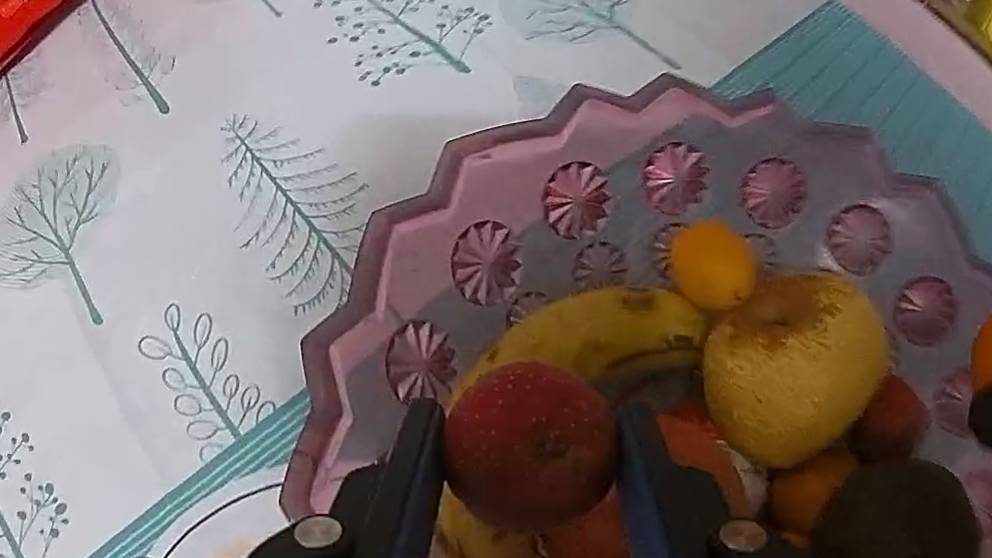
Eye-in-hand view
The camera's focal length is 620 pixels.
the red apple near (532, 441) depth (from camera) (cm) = 10
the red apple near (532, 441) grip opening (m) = 0.03
